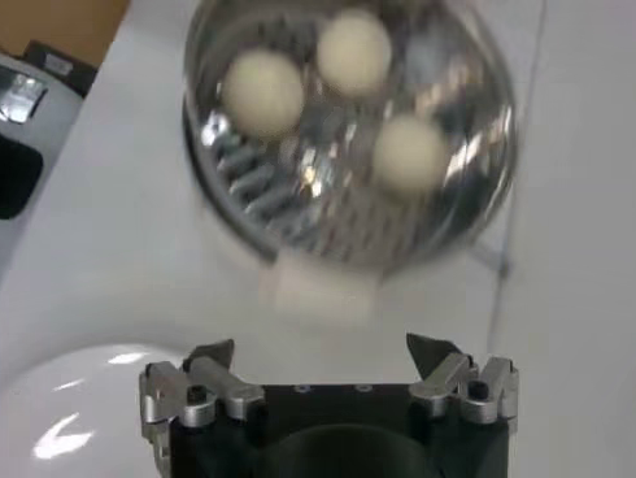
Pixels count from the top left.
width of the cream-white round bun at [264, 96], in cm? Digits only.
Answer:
7.2
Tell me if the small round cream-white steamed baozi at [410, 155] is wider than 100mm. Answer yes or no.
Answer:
No
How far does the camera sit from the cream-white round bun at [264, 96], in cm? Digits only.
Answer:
35.9
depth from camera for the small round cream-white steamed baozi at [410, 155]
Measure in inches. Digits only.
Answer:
15.7
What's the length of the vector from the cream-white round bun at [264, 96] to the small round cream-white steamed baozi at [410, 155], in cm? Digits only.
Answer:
14.4
